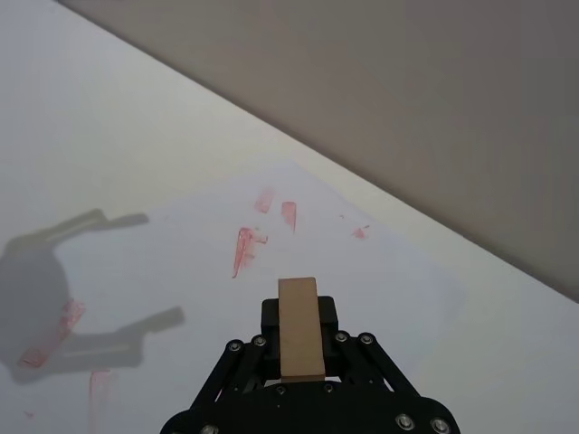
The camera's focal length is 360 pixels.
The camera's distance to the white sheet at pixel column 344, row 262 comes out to 28.6 cm.
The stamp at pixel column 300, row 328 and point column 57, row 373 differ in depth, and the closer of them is the stamp at pixel column 300, row 328.
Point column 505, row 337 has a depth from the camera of 26.9 cm.
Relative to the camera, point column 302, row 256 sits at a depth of 28.1 cm.
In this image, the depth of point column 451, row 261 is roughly 31.3 cm.
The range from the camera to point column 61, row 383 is 19.0 cm.
